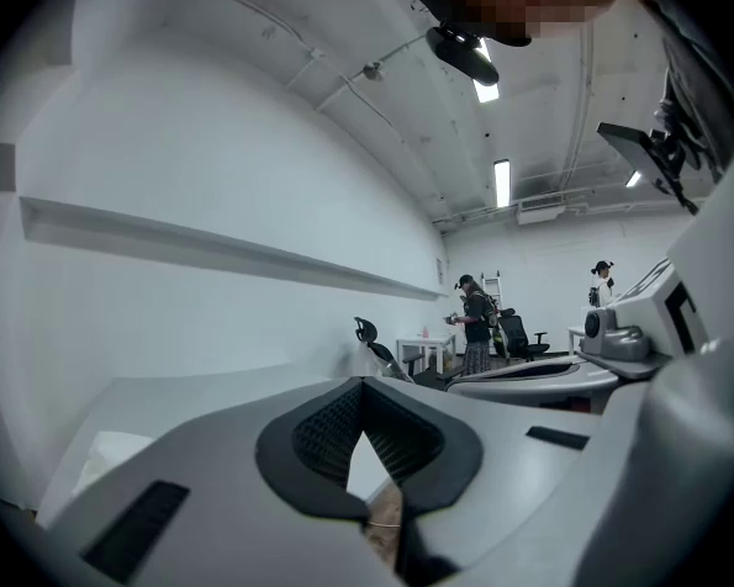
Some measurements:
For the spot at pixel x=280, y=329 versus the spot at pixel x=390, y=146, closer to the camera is the spot at pixel x=280, y=329.
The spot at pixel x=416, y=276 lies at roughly 270 cm from the camera.
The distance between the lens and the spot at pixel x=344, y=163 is 162 cm.
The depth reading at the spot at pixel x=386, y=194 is 225 cm.
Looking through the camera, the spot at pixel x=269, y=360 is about 108 cm away.
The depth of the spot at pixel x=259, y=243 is 94 cm.
